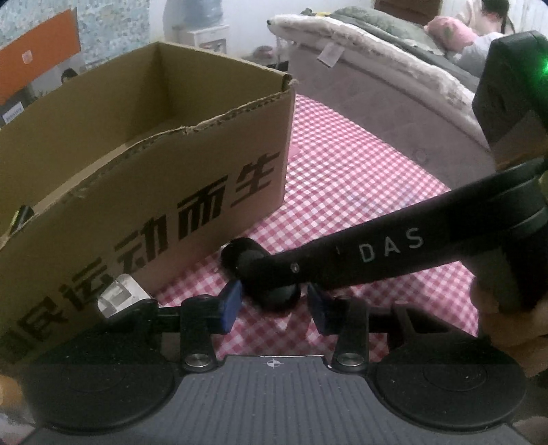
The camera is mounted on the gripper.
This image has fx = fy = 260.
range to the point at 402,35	46.5 cm
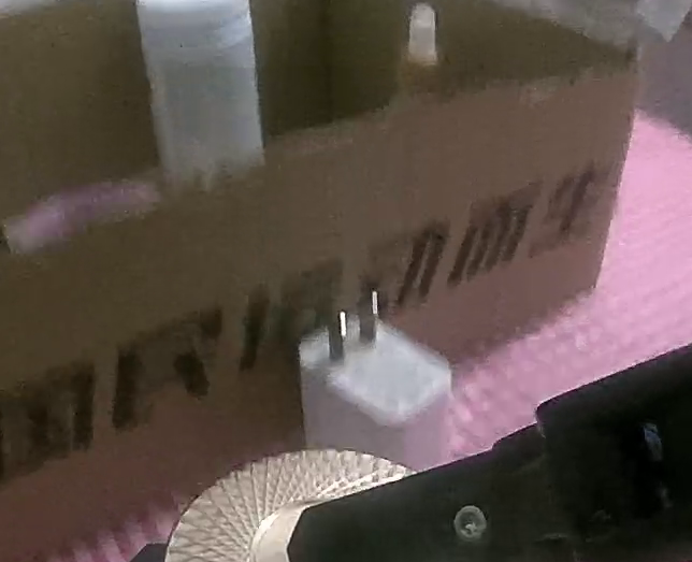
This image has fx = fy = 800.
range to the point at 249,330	22.3 cm
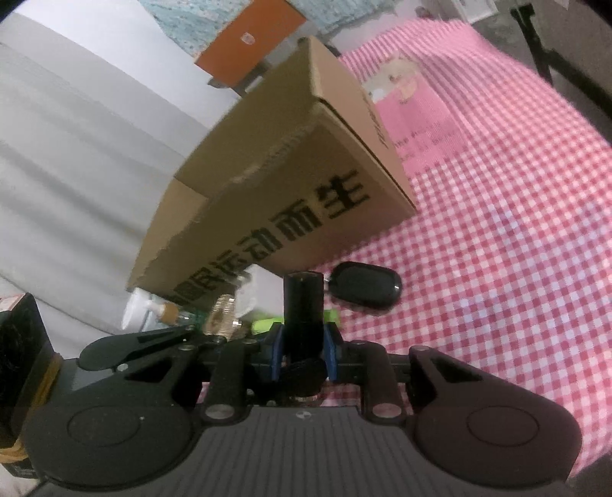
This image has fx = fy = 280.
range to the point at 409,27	33.9 cm
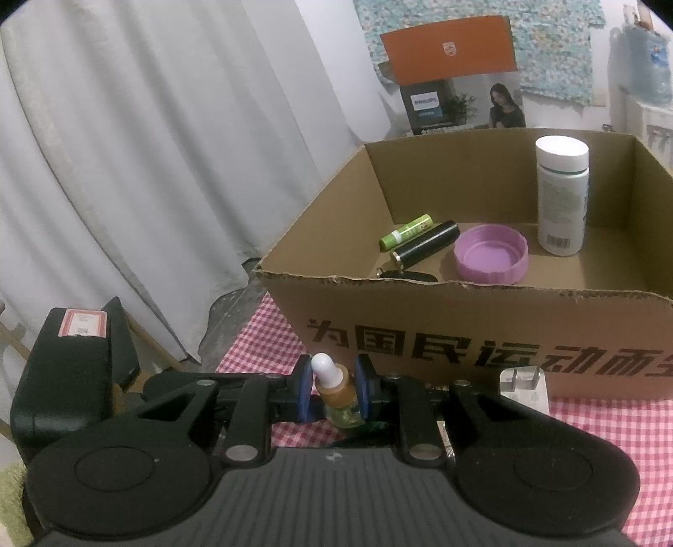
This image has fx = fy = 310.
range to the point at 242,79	104.3 cm
